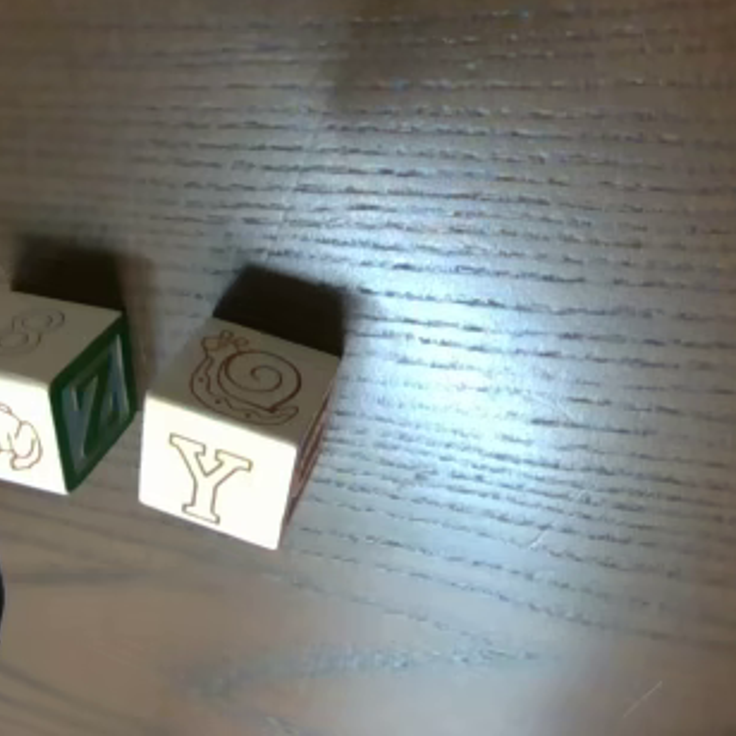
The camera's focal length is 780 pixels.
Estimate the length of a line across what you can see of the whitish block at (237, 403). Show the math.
Actual span ≈ 4.0 cm
Endpoints: (198, 522), (262, 332)
Apparent span = √((262 - 198)² + (522 - 332)²) = 200 px
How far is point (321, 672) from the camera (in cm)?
21.5
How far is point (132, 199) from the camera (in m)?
0.157
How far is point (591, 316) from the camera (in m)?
0.144
